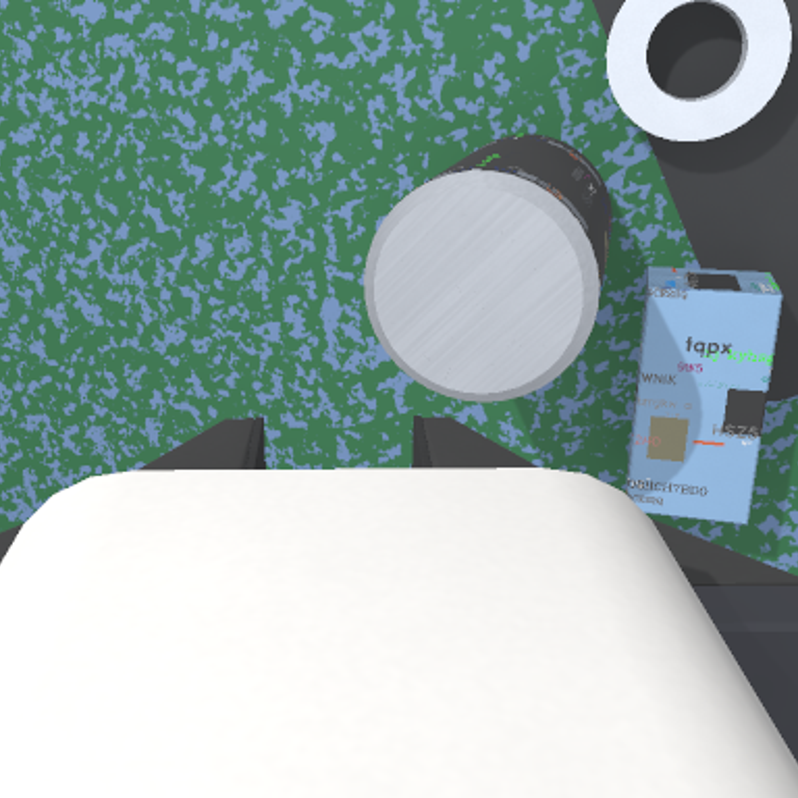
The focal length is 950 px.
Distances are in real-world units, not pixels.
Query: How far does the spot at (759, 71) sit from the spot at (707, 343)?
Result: approx. 9.1cm
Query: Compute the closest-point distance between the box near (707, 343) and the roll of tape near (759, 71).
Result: approx. 4.8cm
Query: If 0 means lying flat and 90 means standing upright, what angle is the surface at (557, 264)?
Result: approx. 0 deg
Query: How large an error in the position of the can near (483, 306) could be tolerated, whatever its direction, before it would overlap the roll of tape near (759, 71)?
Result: approx. 2.1cm
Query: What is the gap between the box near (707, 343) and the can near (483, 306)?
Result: approx. 1.7cm
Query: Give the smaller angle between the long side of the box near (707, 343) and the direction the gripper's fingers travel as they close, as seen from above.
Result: approx. 89 deg
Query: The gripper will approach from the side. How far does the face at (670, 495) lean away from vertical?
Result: approx. 90 deg
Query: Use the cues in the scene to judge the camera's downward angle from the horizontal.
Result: approx. 66 deg
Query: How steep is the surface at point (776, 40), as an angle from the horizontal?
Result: approx. 0 deg
